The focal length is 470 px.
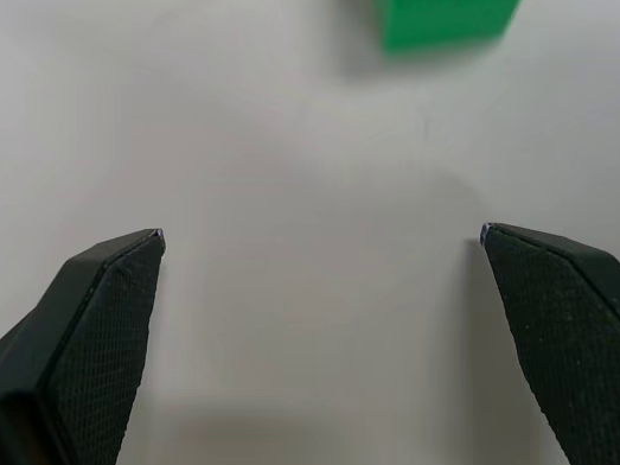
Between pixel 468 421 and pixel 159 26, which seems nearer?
pixel 468 421

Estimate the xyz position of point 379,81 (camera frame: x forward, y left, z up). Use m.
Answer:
(0.120, -0.018, 0.039)

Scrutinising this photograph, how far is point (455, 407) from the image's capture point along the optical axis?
0.309 ft

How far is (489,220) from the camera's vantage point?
0.107 metres

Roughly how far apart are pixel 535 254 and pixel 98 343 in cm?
7.3

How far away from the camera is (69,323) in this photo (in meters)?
0.061

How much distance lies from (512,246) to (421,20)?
0.058m

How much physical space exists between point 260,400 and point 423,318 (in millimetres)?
38

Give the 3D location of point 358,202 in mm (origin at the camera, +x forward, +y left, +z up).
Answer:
(110, -11, 7)

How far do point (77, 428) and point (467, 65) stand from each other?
0.114 metres

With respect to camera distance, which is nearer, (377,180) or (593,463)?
(593,463)

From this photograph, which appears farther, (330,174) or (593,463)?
(330,174)

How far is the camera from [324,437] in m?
0.092

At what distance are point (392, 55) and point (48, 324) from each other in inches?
4.02

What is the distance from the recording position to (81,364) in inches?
2.42

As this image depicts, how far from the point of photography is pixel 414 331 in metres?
0.100

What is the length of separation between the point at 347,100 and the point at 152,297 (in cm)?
6.8

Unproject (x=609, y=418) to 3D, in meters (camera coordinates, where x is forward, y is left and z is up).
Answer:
(0.066, -0.041, -0.025)

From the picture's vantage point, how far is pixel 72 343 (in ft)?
0.195

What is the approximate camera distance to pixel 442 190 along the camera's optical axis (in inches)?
4.33

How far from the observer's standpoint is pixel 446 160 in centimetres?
11.2
